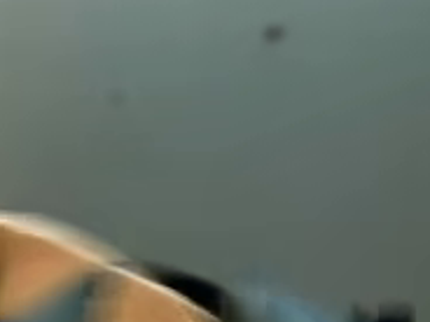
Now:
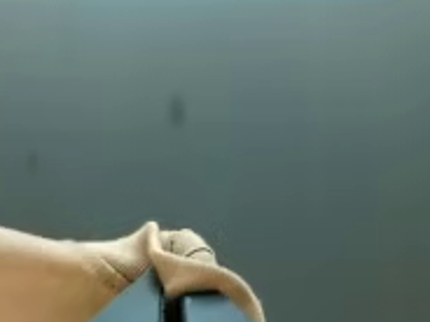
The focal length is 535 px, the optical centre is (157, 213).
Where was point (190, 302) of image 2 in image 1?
on the gripper
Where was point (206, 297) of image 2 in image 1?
on the gripper
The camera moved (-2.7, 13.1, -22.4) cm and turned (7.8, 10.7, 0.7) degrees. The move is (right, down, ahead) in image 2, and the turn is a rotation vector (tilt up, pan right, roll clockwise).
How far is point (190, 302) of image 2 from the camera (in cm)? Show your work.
In image 1: it moves with the camera, so can't triangulate
Depth by eye ≈ 13.9 cm
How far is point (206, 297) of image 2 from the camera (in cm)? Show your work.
In image 1: it moves with the camera, so can't triangulate
Depth by eye ≈ 14.0 cm
